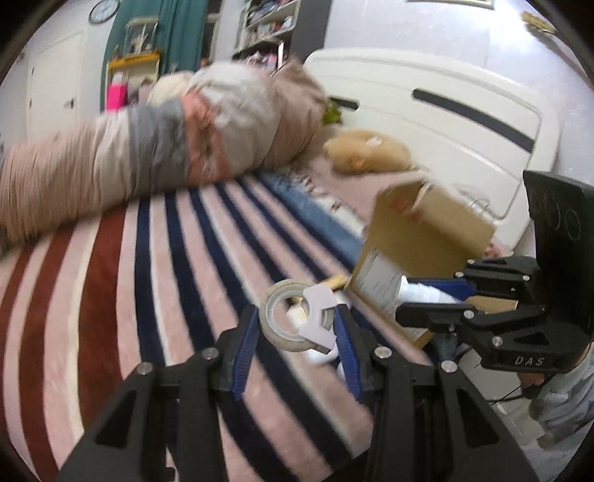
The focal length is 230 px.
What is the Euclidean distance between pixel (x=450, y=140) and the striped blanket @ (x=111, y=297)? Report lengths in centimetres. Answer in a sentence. Between pixel (x=450, y=140) and the striped blanket @ (x=111, y=297), the distance is 103.0 cm.
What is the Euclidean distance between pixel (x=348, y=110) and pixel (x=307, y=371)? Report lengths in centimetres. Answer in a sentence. Between pixel (x=348, y=110) and pixel (x=307, y=371), the distance is 115.6 cm.
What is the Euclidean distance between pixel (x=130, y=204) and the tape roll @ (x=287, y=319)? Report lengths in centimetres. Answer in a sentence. Between pixel (x=130, y=204) and the tape roll @ (x=287, y=319), the distance is 48.9 cm.
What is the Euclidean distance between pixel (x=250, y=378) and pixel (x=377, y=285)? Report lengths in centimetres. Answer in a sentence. Between pixel (x=250, y=378) and pixel (x=377, y=285), the distance is 20.3 cm.
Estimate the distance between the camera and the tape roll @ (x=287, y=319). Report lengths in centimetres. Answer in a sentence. Looking through the camera, the tape roll @ (x=287, y=319) is about 29.6 cm away.
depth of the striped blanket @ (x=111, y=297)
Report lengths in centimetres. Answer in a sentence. The striped blanket @ (x=111, y=297) lies at roughly 25.6 cm from the camera.
